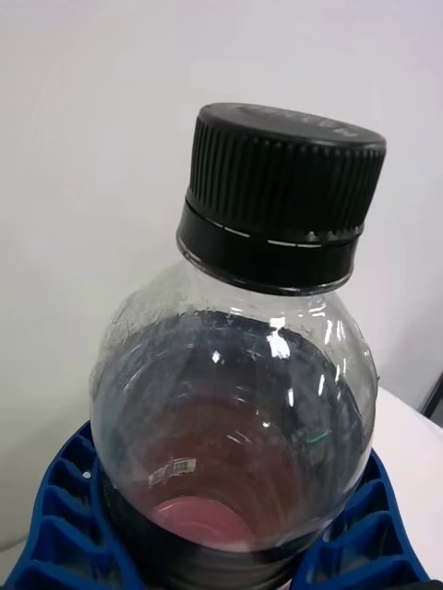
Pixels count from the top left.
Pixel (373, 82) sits forty-one centimetres from the camera.
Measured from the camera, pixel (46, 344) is thirty-two centimetres away.
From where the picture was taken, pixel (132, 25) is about twenty-four centimetres away.
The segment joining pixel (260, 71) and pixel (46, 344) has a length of thirty centimetres.
